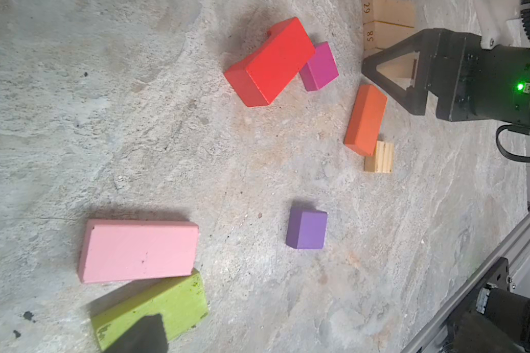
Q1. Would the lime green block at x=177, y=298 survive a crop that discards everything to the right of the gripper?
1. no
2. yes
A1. 2.

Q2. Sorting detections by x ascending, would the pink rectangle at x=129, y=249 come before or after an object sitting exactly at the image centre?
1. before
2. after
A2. 1.

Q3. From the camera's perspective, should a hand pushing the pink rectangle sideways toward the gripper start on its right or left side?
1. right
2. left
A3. 2.

